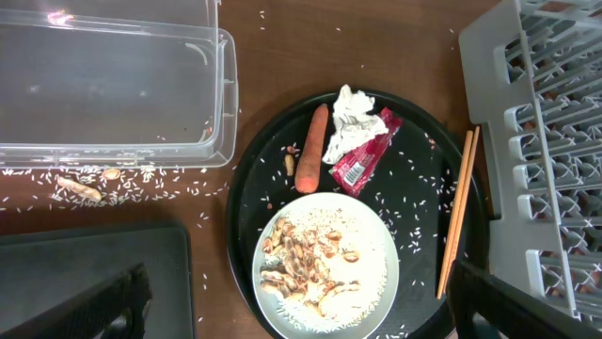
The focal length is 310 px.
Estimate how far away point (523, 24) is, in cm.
48.7
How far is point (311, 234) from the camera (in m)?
0.386
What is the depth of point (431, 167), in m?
0.450
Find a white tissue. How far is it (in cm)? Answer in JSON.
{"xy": [358, 126], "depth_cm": 40.9}
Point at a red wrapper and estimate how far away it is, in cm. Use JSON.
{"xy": [352, 170], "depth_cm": 41.5}
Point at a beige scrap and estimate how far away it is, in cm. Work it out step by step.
Position in the image: (87, 192)
Edge pixels: (57, 181), (100, 197)
Apparent size = sqrt((100 - 57)**2 + (197 - 181)**2) = 46 px
Real size ~ 5.1 cm
Distance from the camera = focal length * real size / apparent size = 310 * 5.1 / 46 = 34.4 cm
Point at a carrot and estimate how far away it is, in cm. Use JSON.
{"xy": [308, 168], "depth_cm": 38.3}
